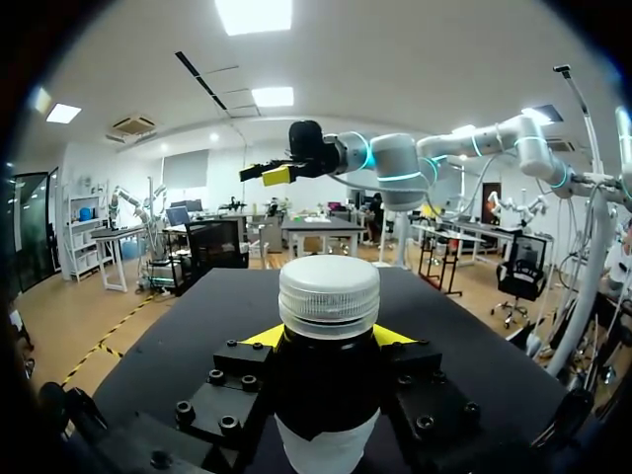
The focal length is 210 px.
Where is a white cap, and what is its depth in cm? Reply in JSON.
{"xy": [328, 291], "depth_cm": 7.8}
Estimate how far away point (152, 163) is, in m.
3.952
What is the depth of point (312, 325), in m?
0.080
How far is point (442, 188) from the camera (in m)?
4.422
